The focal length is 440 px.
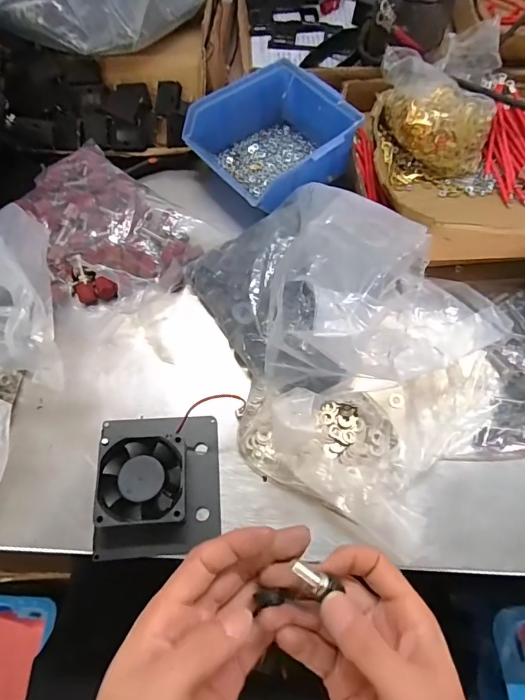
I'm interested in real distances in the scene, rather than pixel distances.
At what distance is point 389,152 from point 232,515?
38.3cm

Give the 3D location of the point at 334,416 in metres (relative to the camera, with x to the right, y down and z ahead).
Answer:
(0.057, 0.053, 0.346)

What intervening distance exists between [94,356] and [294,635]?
260 mm

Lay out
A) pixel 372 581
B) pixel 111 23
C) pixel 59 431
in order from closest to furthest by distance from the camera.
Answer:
1. pixel 372 581
2. pixel 59 431
3. pixel 111 23

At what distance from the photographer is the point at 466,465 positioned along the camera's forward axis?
33.2 centimetres

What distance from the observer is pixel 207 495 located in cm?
32.7

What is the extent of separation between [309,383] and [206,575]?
0.150 metres

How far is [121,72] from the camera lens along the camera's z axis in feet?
1.494

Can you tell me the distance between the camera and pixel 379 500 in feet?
0.972

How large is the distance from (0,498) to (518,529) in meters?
0.382

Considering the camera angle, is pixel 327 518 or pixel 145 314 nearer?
pixel 327 518

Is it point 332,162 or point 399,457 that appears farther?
point 332,162

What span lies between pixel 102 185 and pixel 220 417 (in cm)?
24.8

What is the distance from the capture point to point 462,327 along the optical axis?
12.72 inches

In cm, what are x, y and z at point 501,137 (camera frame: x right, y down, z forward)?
(24.2, -21.5, 44.2)

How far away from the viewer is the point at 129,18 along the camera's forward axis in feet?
1.315

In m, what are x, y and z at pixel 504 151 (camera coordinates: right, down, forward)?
(0.242, -0.198, 0.436)

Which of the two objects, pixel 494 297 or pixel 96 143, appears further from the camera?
pixel 96 143

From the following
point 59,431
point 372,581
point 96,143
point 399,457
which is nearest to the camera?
point 372,581

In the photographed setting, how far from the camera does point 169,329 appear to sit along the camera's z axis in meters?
0.391

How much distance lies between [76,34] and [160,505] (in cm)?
44.5

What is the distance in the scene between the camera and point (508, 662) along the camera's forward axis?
0.421m

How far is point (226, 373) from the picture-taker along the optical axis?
1.272 ft
